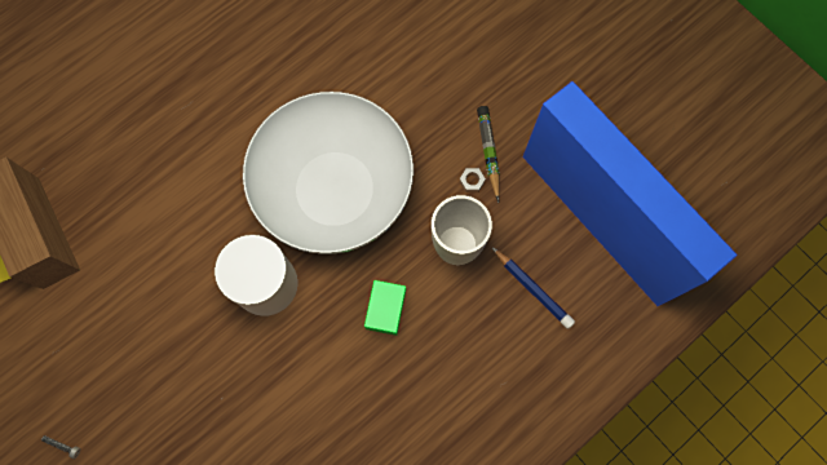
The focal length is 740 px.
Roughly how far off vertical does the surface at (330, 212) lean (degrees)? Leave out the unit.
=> 90
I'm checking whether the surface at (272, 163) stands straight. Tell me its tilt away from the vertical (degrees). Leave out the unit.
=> 41
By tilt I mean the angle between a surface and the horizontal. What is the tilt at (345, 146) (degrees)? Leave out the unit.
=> 34
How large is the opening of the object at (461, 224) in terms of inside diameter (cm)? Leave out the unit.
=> 4.3
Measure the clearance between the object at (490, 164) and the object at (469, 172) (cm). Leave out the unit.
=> 0.4
